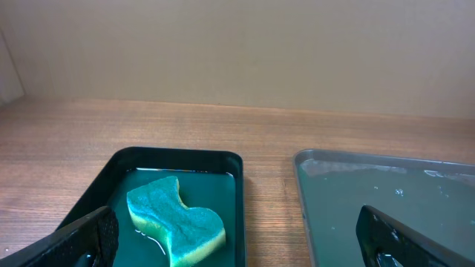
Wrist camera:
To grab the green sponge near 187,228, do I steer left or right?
left

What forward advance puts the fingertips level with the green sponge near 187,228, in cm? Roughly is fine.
~11 centimeters

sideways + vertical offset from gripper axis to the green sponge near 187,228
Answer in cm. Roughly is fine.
left by 5 centimeters, then down by 13 centimeters

